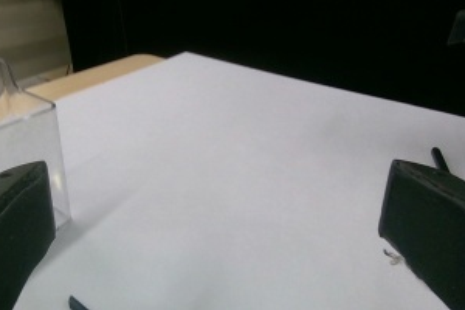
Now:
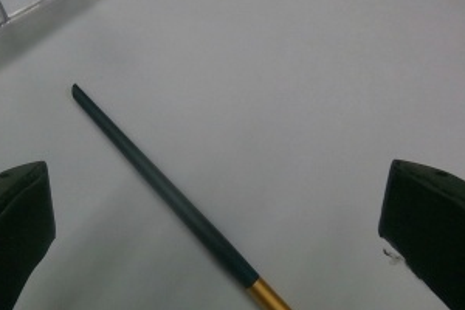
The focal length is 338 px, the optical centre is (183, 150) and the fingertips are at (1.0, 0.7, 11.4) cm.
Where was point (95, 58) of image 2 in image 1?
[87, 272]
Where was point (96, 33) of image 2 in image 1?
[87, 253]
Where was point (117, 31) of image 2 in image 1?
[103, 250]
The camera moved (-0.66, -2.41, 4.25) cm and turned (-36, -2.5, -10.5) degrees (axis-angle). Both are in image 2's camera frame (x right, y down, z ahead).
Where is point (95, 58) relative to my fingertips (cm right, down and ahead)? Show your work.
In image 1: (87, 272)
Lens distortion: small, but the parallax is too slight for a reliable depth
Estimated depth ≈ 15.7 cm
Right of the camera = (x − centre x) × depth ÷ focal length = (95 − 183) × 15.7 ÷ 338 = -4.1 cm
Down from the camera = (y − centre y) × depth ÷ focal length = (58 − 150) × 15.7 ÷ 338 = -4.3 cm
From the fingertips = (right, down, depth) − fingertips = (-4.1, -4.3, 15.7) − (1.0, 0.7, 11.4) = (-5.1, -5.0, 4.3) cm
Would closing now pinch that exact spot? no
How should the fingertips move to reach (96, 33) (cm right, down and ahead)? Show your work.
In image 1: (87, 253)
Lens distortion: small, but the parallax is too slight for a reliable depth
Estimated depth ≈ 16.2 cm
Right of the camera = (x − centre x) × depth ÷ focal length = (96 − 183) × 16.2 ÷ 338 = -4.2 cm
Down from the camera = (y − centre y) × depth ÷ focal length = (33 − 150) × 16.2 ÷ 338 = -5.6 cm
From the fingertips = (right, down, depth) − fingertips = (-4.2, -5.6, 16.2) − (1.0, 0.7, 11.4) = (-5.2, -6.3, 4.8) cm
Would closing now pinch that exact spot? no
